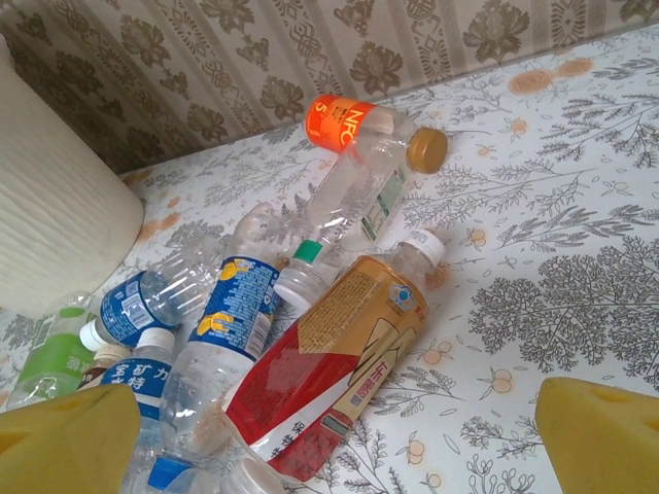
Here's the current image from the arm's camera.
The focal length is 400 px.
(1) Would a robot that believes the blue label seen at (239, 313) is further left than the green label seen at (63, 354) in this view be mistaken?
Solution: yes
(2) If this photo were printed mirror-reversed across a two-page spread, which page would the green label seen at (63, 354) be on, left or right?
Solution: right
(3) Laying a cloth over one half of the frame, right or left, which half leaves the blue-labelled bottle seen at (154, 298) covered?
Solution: left
